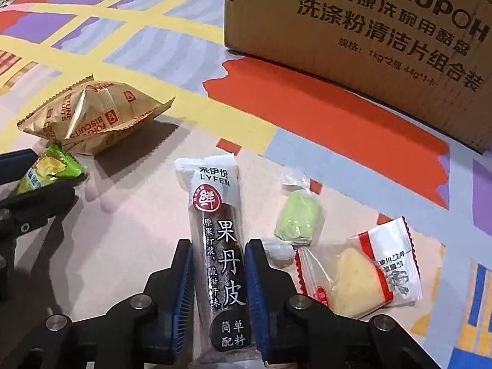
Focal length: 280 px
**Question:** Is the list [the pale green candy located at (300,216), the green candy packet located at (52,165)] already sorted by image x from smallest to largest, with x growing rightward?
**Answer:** no

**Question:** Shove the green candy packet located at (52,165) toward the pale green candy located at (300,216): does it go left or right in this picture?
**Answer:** right

